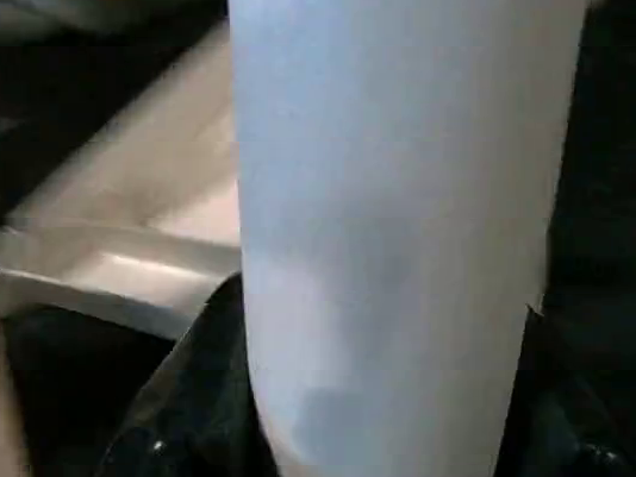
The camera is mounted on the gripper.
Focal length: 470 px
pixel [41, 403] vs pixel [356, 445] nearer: pixel [356, 445]
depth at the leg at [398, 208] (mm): 53
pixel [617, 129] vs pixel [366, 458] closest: pixel [366, 458]
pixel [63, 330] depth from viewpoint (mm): 304
